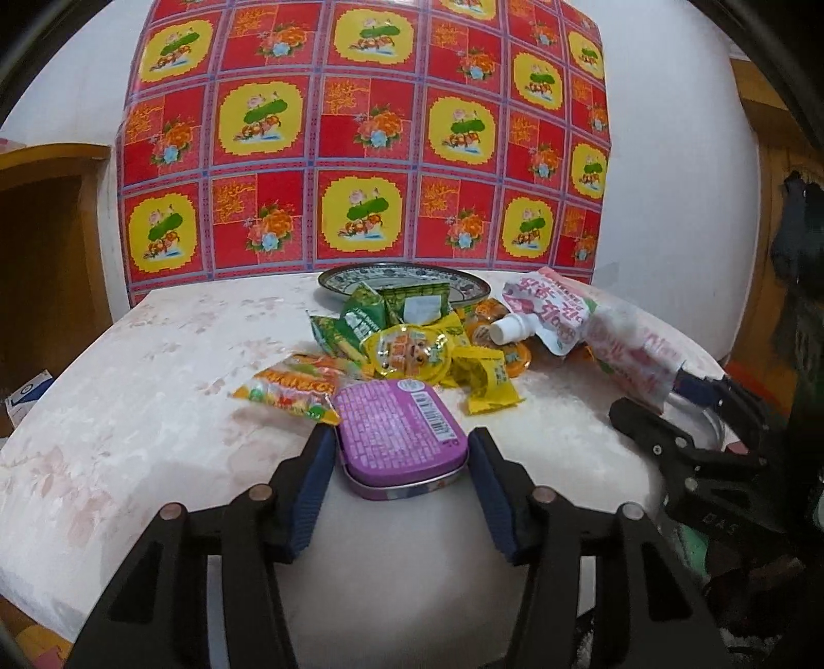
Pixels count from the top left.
To grasp the purple tin located at (399,433), the gripper must open about 1.8 inches.
From the look of it, the purple tin located at (399,433) is 4.6 inches from the camera.
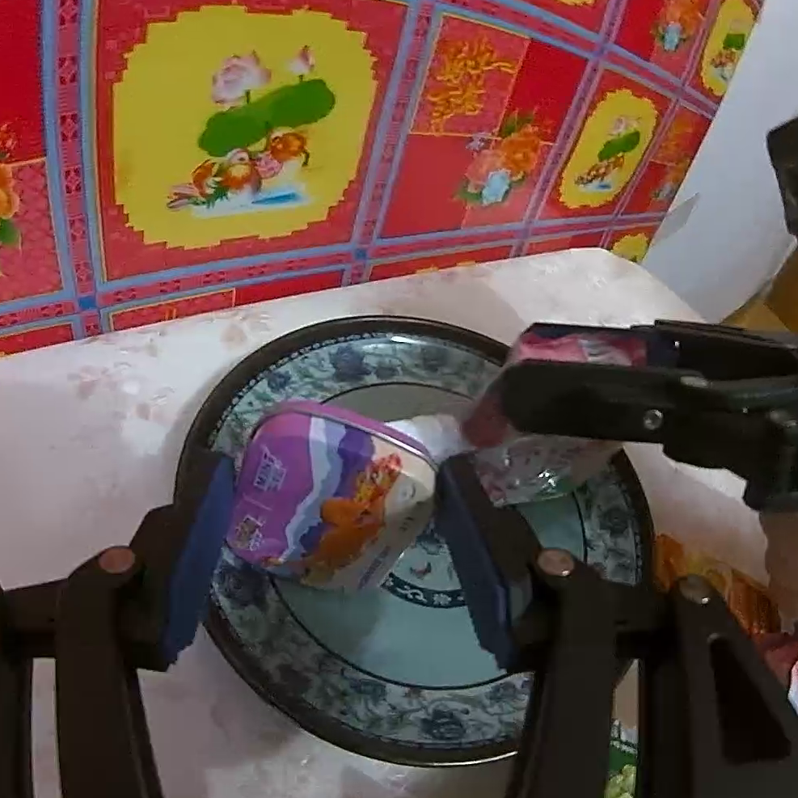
To grasp the purple packet located at (331,487), the gripper must open about 1.8 inches.
From the look of it, the purple packet located at (331,487) is 4.2 inches from the camera.
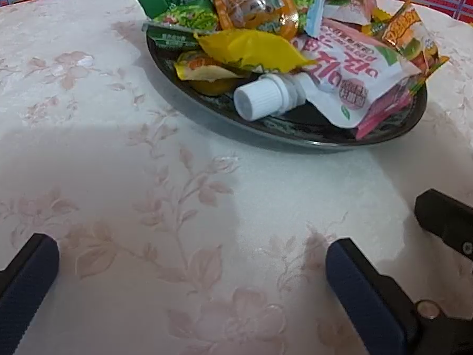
To grasp the yellow packet located at (244,48), the gripper must open about 0.7 inches.
From the look of it, the yellow packet located at (244,48) is 4.8 inches from the camera.
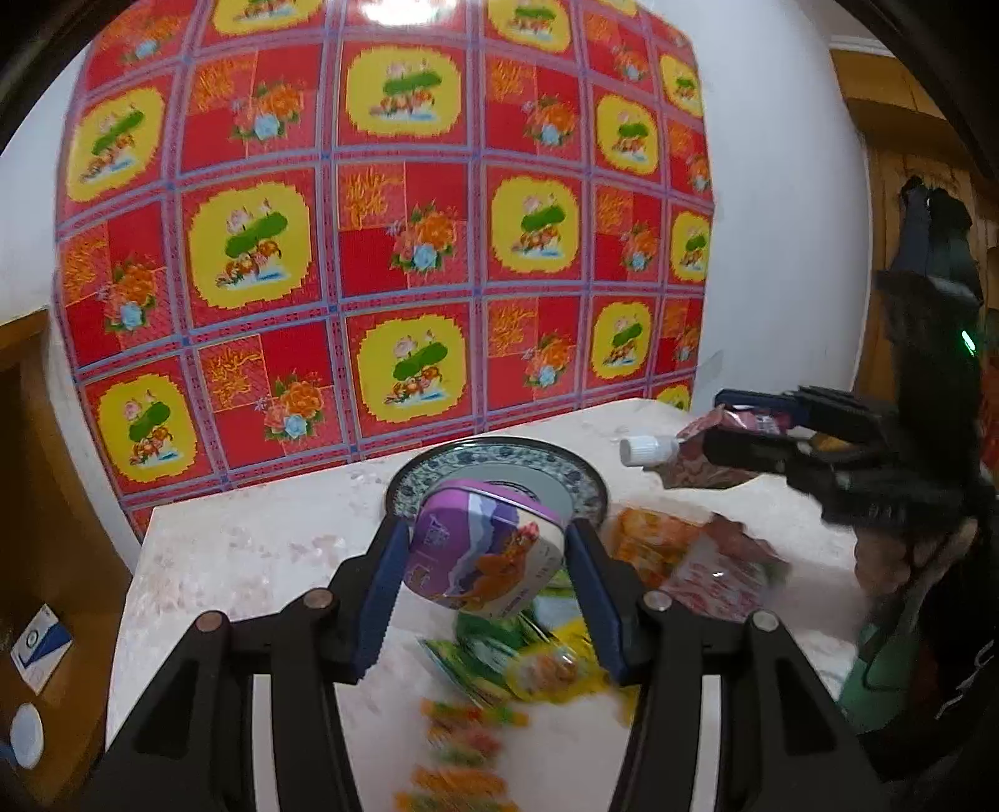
From the look of it, the purple tin located at (487,548) is 4.3 inches from the camera.
